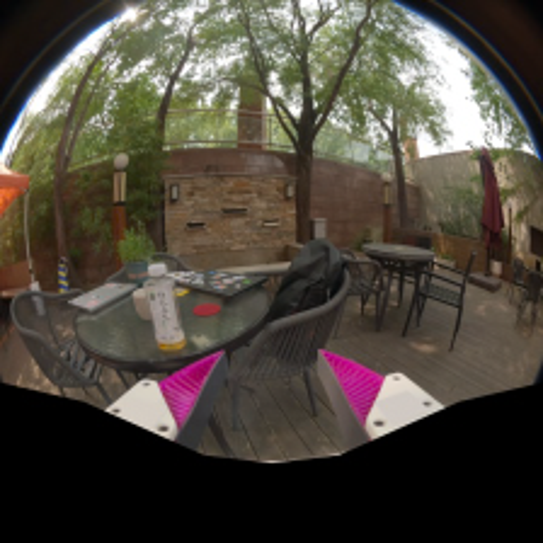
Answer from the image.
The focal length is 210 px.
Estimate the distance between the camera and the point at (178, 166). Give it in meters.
about 3.27 m
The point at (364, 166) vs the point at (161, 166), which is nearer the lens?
the point at (161, 166)
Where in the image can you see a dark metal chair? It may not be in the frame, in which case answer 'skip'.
(287, 340)
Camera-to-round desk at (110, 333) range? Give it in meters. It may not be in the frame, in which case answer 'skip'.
about 0.43 m
